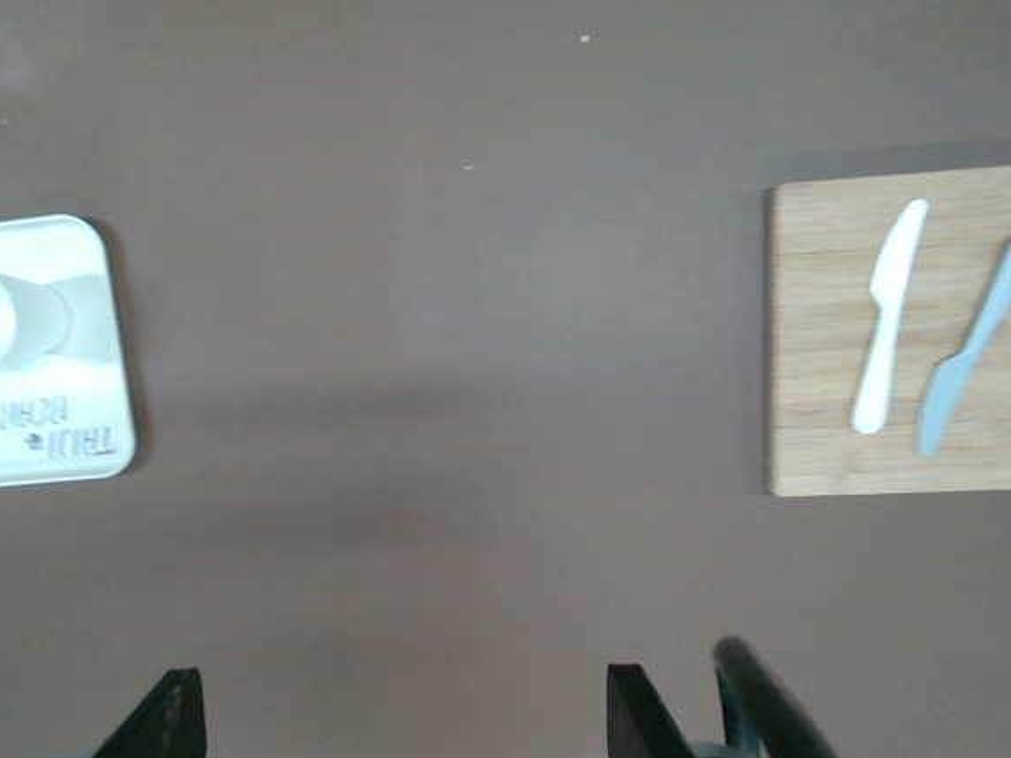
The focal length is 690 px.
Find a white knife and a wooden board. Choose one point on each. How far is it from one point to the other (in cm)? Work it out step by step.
White knife: at (898, 248), depth ≈ 49.8 cm
Wooden board: at (831, 225), depth ≈ 49.9 cm
Difference in the image plane ≈ 5.2 cm
Depth difference = 49.9 - 49.8 = 0.1 cm
Total distance = √(difference in the image plane² + depth difference²) = √(5.2² + 0.1²) = 5.2 cm
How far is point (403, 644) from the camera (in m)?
0.591
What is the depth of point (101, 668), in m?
0.620
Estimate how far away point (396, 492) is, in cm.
57.2
